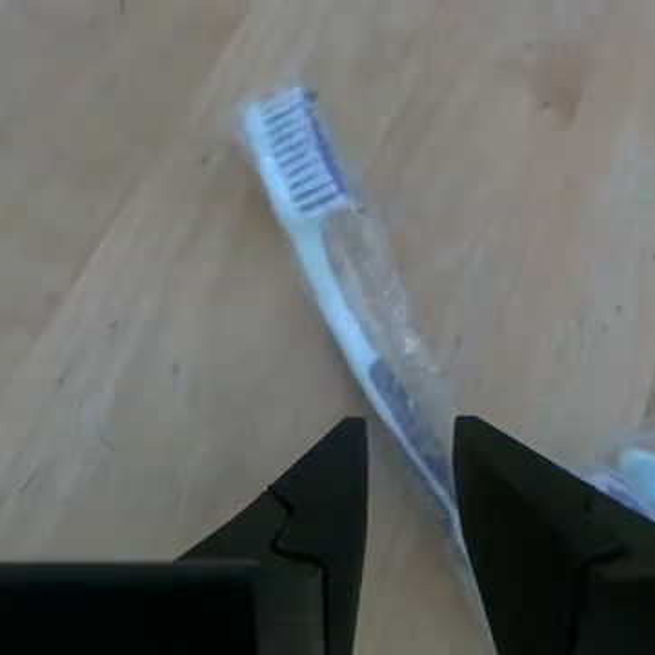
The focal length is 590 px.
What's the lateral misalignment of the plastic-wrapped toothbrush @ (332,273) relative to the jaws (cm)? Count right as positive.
-1.5

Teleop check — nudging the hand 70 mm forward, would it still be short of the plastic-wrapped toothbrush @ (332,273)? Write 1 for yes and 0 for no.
0

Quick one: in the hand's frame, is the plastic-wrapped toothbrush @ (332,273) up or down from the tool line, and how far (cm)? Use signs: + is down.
-2.2

